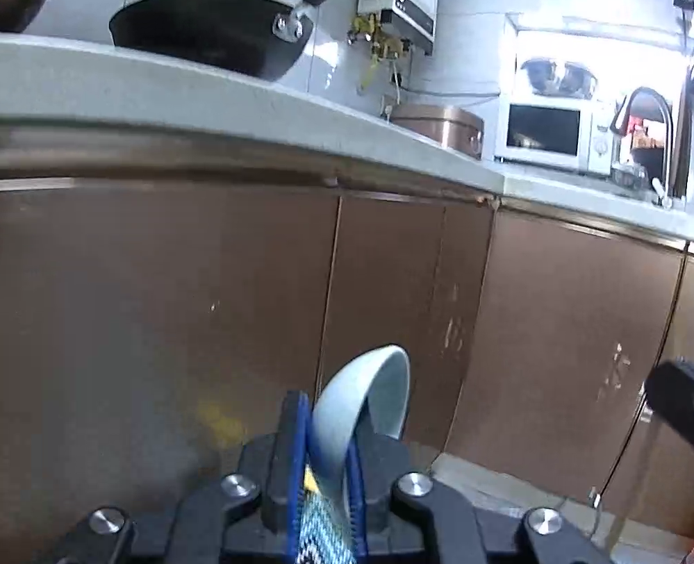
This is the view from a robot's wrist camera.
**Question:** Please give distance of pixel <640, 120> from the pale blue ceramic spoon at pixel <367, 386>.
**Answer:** about 145.5 cm

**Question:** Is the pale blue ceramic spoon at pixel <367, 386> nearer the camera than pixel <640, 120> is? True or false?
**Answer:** true

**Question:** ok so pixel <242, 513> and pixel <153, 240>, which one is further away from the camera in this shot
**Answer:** pixel <153, 240>

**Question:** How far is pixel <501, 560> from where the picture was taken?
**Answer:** about 6.2 cm

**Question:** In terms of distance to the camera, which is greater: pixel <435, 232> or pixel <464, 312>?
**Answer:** pixel <464, 312>

